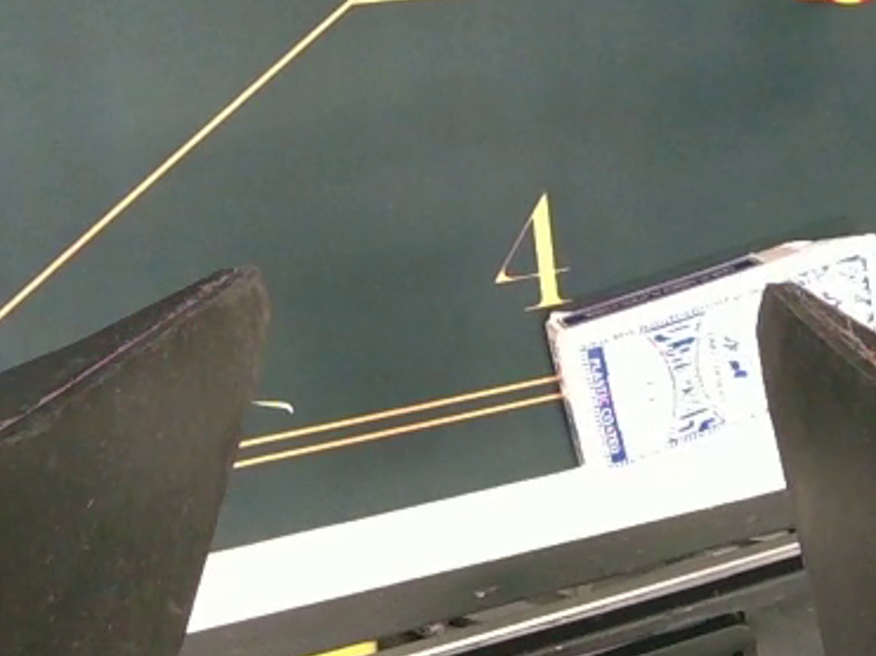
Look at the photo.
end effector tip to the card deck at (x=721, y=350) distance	0.226 metres
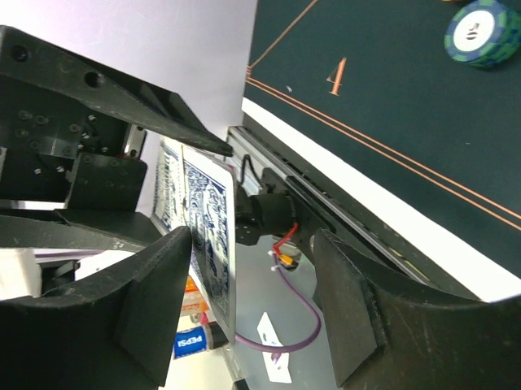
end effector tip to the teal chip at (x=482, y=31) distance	0.215 metres
